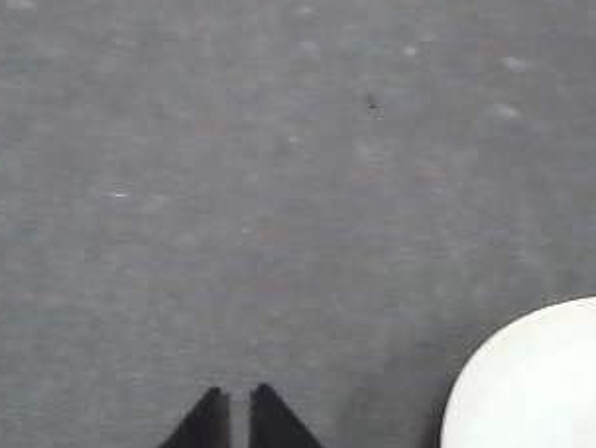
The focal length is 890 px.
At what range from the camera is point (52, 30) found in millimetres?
499

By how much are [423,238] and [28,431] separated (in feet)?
0.61

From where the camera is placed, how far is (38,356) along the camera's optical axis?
0.949 ft

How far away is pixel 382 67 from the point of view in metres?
0.52

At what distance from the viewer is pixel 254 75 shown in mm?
489

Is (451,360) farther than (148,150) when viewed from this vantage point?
No

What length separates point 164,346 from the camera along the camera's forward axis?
0.993 ft

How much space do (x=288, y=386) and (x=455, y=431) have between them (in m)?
0.06

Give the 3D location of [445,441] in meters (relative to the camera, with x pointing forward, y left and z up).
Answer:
(0.254, -0.041, -0.061)

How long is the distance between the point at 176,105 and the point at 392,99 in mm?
122

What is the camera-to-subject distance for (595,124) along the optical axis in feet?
1.65

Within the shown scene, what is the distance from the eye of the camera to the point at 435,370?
1.044 ft

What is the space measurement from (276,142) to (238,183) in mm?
45

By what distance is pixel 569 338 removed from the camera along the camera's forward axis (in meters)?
0.31

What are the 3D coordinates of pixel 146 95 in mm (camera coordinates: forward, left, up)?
(450, 77, 66)

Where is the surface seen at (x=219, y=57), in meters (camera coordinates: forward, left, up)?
(0.502, 0.045, 0.095)

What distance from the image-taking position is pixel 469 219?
0.40 m

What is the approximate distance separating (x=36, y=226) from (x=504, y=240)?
19.7 centimetres

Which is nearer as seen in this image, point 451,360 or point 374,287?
point 451,360

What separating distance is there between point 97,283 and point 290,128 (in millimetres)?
157

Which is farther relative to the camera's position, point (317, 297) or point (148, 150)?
point (148, 150)

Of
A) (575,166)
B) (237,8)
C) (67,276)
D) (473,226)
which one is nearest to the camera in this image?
(67,276)

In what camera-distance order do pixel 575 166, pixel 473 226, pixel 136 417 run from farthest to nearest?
pixel 575 166
pixel 473 226
pixel 136 417
